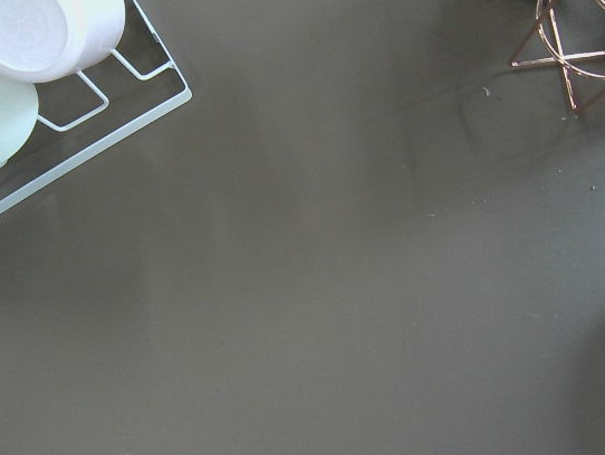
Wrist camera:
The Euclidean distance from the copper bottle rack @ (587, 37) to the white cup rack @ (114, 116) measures 0.37 metres.
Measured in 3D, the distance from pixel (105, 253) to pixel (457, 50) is 0.31 metres.
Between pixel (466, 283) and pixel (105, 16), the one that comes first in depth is pixel (105, 16).
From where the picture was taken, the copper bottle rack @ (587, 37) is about 0.40 metres away.
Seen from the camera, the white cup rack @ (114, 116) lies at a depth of 0.40 metres.
